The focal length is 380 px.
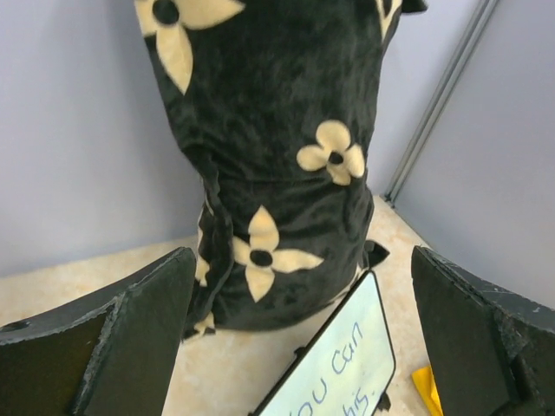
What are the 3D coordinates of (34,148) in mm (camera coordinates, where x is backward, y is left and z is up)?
(-549, 343, 84)

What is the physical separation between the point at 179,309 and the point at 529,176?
0.856 m

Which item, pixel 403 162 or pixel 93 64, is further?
pixel 403 162

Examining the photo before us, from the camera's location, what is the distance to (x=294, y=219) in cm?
52.9

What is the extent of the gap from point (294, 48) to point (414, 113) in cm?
58.9

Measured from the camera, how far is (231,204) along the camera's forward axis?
0.523 metres

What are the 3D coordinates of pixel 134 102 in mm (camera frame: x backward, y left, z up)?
(-576, 214, 159)

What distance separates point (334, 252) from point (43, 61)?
468 mm

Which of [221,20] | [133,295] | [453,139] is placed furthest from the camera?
[453,139]

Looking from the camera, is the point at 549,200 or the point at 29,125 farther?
the point at 549,200

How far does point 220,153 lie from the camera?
499 mm

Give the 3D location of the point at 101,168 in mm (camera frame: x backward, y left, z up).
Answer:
(-619, 283, 63)

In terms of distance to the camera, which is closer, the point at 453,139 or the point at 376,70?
the point at 376,70

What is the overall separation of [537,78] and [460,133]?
0.203 metres

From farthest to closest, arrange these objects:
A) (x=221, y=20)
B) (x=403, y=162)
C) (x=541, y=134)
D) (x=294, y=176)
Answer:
(x=403, y=162) → (x=541, y=134) → (x=294, y=176) → (x=221, y=20)

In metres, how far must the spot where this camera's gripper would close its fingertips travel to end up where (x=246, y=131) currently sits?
0.347

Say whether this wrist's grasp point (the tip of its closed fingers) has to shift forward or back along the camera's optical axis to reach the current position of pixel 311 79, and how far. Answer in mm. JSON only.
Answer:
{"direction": "forward", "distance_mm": 296}

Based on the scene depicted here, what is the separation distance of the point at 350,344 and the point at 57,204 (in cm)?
50.5

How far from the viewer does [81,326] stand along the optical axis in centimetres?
7.7

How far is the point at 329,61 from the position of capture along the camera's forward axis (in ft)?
1.456

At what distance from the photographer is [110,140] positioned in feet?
1.957

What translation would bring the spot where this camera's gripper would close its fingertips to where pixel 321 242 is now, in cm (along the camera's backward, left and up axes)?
(-41.1, -5.6, -3.2)

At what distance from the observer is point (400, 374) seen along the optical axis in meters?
0.646

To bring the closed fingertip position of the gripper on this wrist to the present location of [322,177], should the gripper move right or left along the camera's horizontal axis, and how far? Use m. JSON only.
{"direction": "right", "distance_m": 0.052}

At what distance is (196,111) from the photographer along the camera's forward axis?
1.570 ft

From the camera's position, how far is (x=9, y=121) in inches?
20.14

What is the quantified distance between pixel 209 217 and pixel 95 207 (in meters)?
0.233
